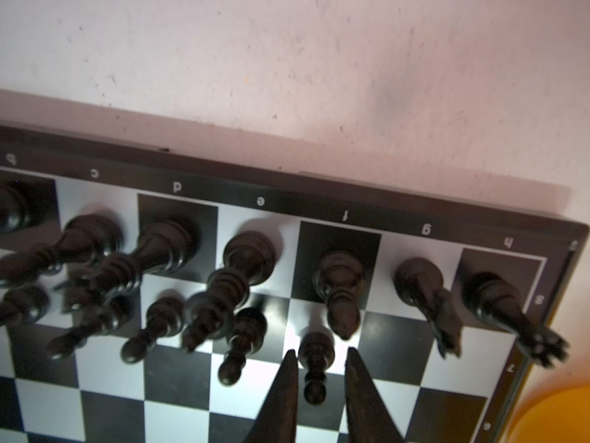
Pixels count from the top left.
Estimate the vertical offset, in the gripper's frame, from the end-effector axis to the tiny black plastic chessman seen at (249,251). (in cm) No need to be exact. Format: JSON Use signs: + is up.
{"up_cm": 4}

Wrist camera view: which way, up or down, to aim the gripper at the yellow tray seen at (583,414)? Format: JSON
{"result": "down"}

Compute the x-y correction (gripper frame, no approach) needed to point the gripper at the black pawn seen at (246,336). (in cm) No need to be exact. Format: JSON Count left and up as positive.
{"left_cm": 3, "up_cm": 0}

If you want to line up with the tiny black plastic chessman seen at (249,251), is it a left or a right move? Format: JSON
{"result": "left"}

Which way is the yellow tray, left or right of the gripper jaws? Format: JSON
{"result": "right"}

